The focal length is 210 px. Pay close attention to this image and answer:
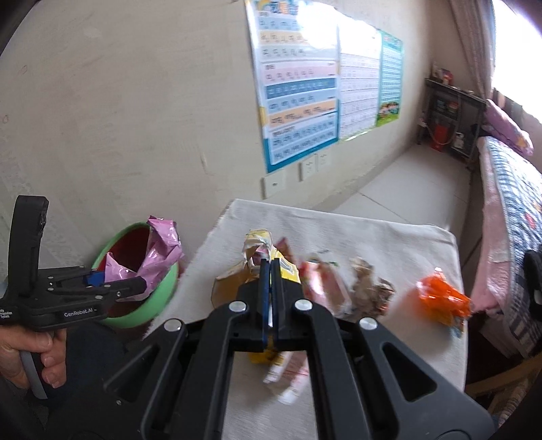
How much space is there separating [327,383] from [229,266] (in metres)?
0.347

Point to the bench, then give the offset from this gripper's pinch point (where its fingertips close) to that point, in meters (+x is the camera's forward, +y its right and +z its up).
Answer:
(390, 237), offset (0.247, 0.246, -0.015)

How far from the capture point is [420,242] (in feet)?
1.153

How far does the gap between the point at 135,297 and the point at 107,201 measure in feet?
1.063

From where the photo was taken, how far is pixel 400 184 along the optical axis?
1.241 m

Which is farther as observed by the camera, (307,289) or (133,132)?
(133,132)

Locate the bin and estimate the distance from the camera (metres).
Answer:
(163, 291), 0.305 metres

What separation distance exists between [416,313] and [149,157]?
0.631m

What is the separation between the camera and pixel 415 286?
28.8cm

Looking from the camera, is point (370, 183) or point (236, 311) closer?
point (236, 311)

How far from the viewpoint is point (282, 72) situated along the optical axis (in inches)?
20.40

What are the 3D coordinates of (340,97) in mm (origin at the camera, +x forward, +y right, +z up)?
(727, 291, 472)

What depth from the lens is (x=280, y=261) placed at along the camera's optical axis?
0.124 m

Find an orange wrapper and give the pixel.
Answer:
(444, 298)

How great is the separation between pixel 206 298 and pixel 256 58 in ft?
1.903

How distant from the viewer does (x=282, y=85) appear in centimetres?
54.6

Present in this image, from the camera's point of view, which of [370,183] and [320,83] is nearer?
[320,83]

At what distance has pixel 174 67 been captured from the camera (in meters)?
0.345

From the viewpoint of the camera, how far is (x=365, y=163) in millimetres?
1144

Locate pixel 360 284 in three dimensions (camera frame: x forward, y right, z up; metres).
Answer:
(0.249, 0.122, -0.096)
